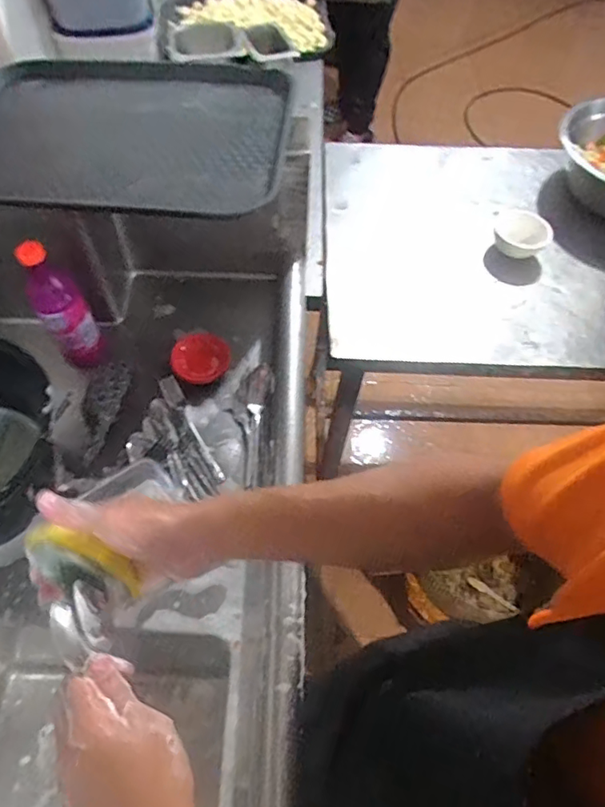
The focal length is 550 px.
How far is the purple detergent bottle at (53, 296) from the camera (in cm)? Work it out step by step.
Edge pixels: (19, 243), (99, 363)
Physical span: about 20.2 cm
Span in the image = sqrt((99 - 19)^2 + (363 - 243)^2) = 144 px
Depth = focal length * physical span / span in the image = 550 * 20.2 / 144 = 77.2 cm
